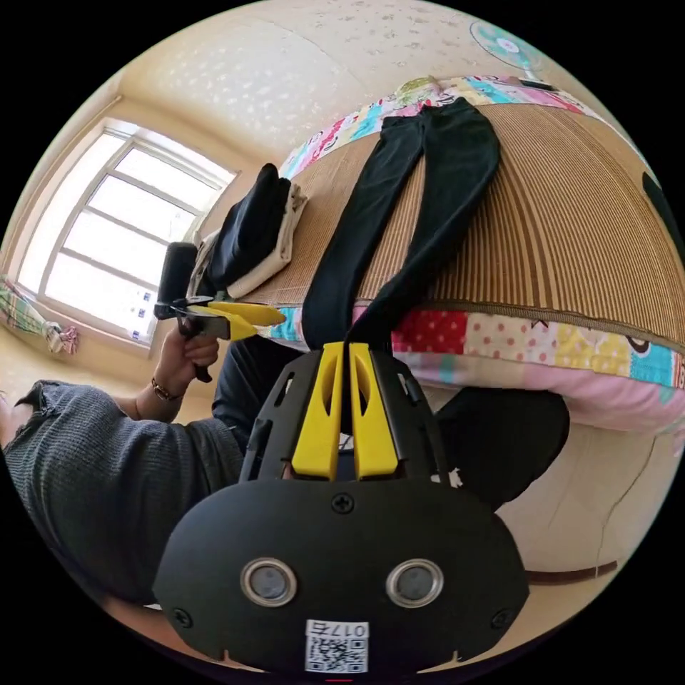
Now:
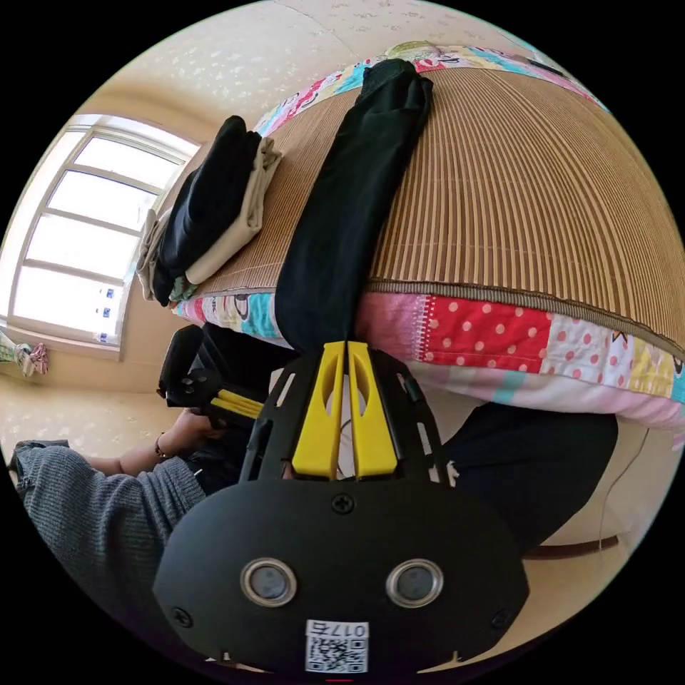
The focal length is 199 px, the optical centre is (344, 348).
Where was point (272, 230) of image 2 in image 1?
[300, 262]
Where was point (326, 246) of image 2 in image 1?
[333, 277]
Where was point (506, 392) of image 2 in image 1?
[444, 371]
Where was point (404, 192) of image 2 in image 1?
[385, 240]
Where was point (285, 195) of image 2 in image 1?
[309, 235]
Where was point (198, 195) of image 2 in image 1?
[245, 229]
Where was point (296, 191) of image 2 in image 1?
[317, 233]
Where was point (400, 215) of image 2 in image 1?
[380, 257]
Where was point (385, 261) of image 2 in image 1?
[366, 288]
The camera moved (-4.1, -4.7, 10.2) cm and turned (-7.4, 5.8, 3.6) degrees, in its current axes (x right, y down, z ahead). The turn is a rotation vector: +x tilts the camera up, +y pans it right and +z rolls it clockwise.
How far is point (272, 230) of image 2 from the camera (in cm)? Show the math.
In image 1: (300, 262)
Lens distortion: too large to triangulate
Depth by eye ~ 30.1 cm
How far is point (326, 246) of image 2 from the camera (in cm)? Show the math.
In image 1: (333, 277)
Lens distortion: too large to triangulate
Depth by eye ~ 21.0 cm
